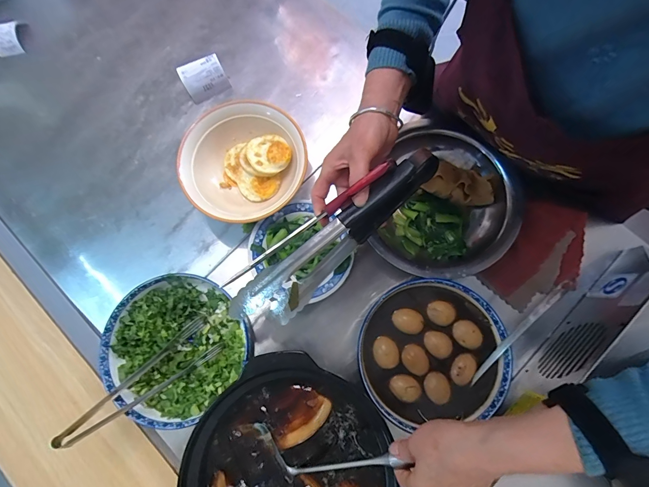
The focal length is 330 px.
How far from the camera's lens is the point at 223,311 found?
522mm

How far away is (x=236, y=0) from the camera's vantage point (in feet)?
2.242

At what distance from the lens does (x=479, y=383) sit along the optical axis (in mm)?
479

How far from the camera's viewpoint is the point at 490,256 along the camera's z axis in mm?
504

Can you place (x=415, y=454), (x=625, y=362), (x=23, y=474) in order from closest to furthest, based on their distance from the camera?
(x=415, y=454), (x=625, y=362), (x=23, y=474)

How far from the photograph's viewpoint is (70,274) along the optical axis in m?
0.590

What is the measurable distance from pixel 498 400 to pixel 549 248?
0.264 m

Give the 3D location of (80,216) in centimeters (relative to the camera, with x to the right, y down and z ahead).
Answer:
(-45.5, -5.0, 61.8)

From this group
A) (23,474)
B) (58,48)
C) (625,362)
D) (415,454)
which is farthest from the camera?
(58,48)

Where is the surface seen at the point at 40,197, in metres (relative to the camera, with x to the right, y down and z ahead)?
(-0.528, -0.086, 0.617)

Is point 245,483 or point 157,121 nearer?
point 245,483

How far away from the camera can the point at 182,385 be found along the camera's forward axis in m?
0.508

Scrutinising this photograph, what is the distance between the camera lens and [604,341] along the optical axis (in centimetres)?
42.3

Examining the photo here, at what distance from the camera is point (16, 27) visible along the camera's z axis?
0.650 meters

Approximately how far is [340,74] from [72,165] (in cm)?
53.4

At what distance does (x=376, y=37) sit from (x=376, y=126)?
108 millimetres

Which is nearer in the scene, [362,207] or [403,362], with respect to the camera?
[362,207]

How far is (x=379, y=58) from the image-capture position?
378 millimetres

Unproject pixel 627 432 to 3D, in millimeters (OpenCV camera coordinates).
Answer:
(222, 138, 236)

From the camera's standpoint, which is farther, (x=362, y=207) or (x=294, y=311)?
(x=294, y=311)

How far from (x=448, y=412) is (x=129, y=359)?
0.496 meters

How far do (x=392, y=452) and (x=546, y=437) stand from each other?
175 mm

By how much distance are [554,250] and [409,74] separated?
387 mm
